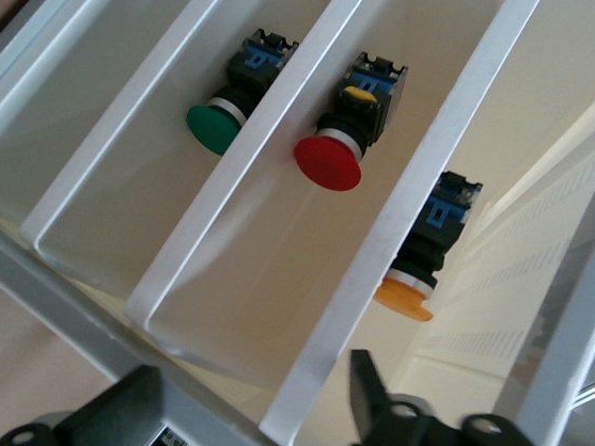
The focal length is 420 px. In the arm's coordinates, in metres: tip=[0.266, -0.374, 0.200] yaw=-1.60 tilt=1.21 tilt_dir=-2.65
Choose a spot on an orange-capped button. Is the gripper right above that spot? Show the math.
Orange-capped button: at (422, 253)
Where the gripper would land: (78, 228)
Gap right in the picture ≈ 0.089 m
Gap up in the picture ≈ -0.009 m
Picture right, in the arm's axes = (cos(yaw), sin(yaw)) = (cos(-1.60), sin(-1.60)) = (-0.029, -1.000)
Picture up, in the arm's axes = (-sin(yaw), cos(yaw)) = (1.000, -0.029)
Move = gap right * picture right + gap up * picture up = 0.089 * (-0.029, -1.000) + (-0.009) * (1.000, -0.029) = (-0.012, -0.089) m
Goal = tip + move = (0.266, -0.374) + (-0.012, -0.089) = (0.254, -0.463) m
Distance to move = sqrt((-0.012)^2 + (-0.089)^2) = 0.090 m
Lined up (within 0.02 m)? 0.090 >= 0.02, so no
